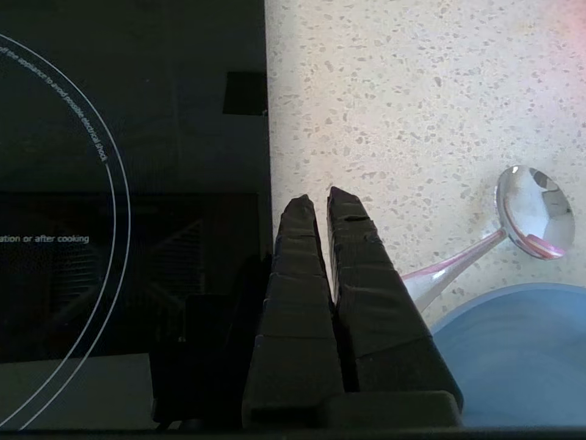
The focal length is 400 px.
how far is it the blue-grey bowl at x=550, y=357 to the surface at x=96, y=199
Approx. 9 inches.
Would you say the blue-grey bowl at x=550, y=357 sits under 6 inches away from the camera?
No.
What is the depth value of the surface at x=198, y=217?
Approx. 7 inches.
